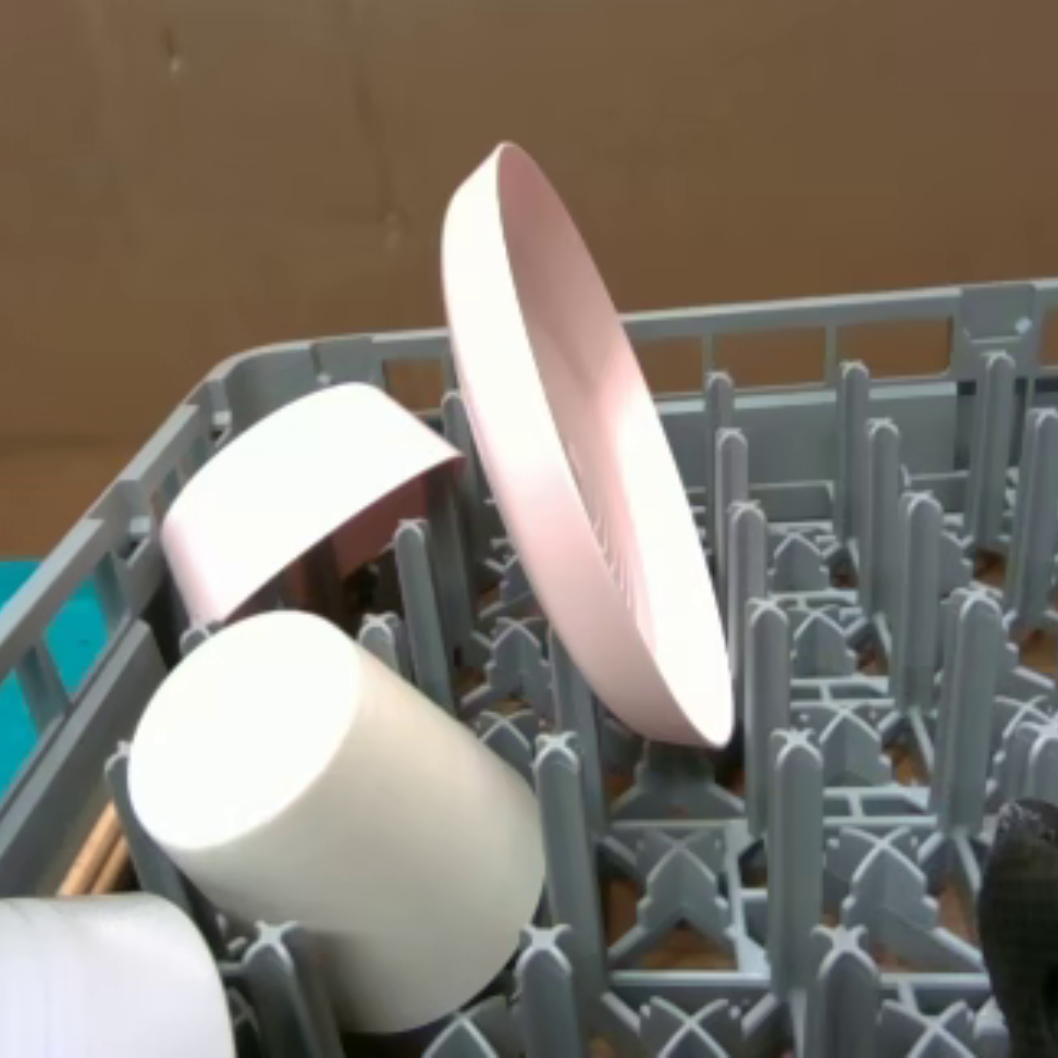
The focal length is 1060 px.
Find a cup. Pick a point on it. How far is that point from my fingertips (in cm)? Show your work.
Where the fingertips would meet: at (469, 854), depth ≈ 9.5 cm
Cup: at (334, 814), depth ≈ 21.1 cm
Ahead = object depth - fingertip depth = 21.1 - 9.5 = 11.6 cm
Right of the fingertips ≈ -2.7 cm
Down from the fingertips ≈ 3.5 cm
Straight-line distance = sqrt(ahead^2 + right^2 + down^2) = sqrt(11.6^2 + (-2.7)^2 + 3.5^2) = 12.4 cm
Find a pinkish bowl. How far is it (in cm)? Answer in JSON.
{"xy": [305, 488], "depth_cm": 34.7}
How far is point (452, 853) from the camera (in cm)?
22.9
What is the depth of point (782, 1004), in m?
0.255
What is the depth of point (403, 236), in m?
0.605
